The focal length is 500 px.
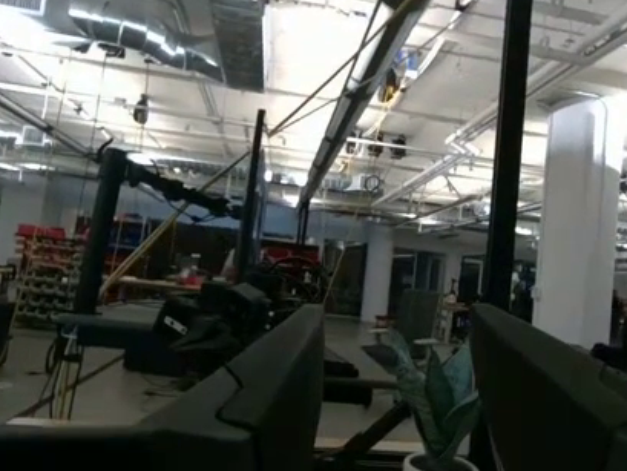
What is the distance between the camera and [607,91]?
3393mm

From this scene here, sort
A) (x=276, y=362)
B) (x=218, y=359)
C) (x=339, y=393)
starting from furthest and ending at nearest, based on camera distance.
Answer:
(x=339, y=393) → (x=218, y=359) → (x=276, y=362)

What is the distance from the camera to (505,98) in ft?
2.331

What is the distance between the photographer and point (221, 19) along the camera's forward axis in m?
3.167

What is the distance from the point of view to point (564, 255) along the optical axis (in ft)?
11.165

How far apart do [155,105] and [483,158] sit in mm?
3143

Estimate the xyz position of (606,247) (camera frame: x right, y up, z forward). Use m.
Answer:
(2.093, -0.088, 3.374)

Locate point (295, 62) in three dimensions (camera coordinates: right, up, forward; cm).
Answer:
(-13.3, 131.0, 378.6)

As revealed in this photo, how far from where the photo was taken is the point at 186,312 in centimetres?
61.3

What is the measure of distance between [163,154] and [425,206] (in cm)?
265.8

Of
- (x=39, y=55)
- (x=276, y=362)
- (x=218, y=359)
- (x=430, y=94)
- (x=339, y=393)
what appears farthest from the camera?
(x=39, y=55)

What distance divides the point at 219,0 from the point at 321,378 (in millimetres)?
3287

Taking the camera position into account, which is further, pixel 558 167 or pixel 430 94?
pixel 430 94

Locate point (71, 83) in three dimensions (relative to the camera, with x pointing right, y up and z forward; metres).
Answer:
(-2.158, 1.358, 4.616)

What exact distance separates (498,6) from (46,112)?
414.5 centimetres

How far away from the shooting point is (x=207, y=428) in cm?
5.8

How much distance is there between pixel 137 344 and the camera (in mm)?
1138

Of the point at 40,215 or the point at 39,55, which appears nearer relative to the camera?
the point at 39,55

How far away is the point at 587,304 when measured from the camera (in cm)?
326.0

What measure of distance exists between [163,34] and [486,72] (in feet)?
7.560

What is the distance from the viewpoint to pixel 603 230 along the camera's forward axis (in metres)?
3.352

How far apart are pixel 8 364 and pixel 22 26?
2587 mm

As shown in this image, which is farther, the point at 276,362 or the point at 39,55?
the point at 39,55
